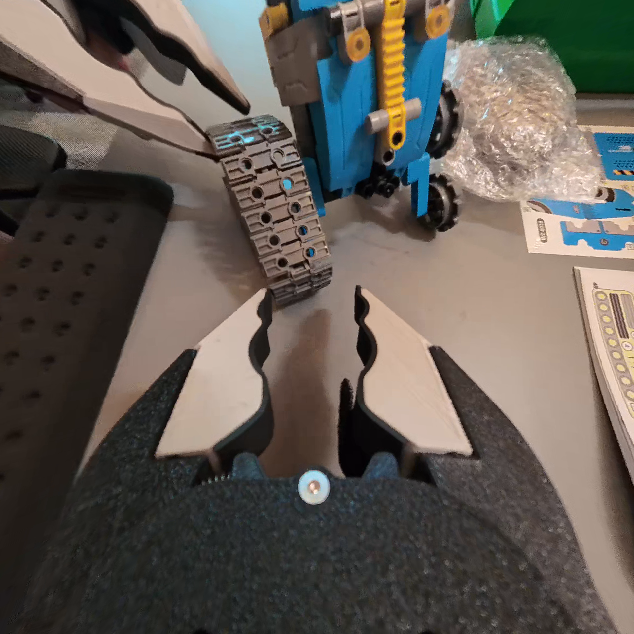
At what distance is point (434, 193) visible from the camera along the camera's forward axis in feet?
0.59

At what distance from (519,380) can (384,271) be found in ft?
0.37

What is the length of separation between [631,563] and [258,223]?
0.859 feet

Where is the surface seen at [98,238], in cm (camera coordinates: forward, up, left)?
(19.2, 5.6, 15.8)

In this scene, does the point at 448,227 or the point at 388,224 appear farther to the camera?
the point at 388,224

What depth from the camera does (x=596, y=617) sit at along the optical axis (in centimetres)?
4.0

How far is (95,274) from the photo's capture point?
183 millimetres

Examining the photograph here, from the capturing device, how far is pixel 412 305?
0.616ft

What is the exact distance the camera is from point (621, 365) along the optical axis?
0.16 metres

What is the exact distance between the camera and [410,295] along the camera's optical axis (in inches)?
7.50

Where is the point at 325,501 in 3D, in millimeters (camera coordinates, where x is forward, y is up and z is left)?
(50, -35, -2)

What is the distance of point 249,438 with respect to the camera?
69 mm

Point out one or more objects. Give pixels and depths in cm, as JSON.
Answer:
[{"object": "booklet", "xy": [614, 343], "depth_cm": 17.0}, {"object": "sticker sheet", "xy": [583, 223], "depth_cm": 20.1}, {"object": "black perforated mat", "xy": [68, 291], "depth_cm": 17.8}]

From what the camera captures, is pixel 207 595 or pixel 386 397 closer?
pixel 207 595

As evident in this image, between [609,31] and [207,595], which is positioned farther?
[609,31]

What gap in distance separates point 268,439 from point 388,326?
0.06 meters

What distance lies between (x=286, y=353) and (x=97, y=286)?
0.14 meters

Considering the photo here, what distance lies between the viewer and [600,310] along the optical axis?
0.18 metres
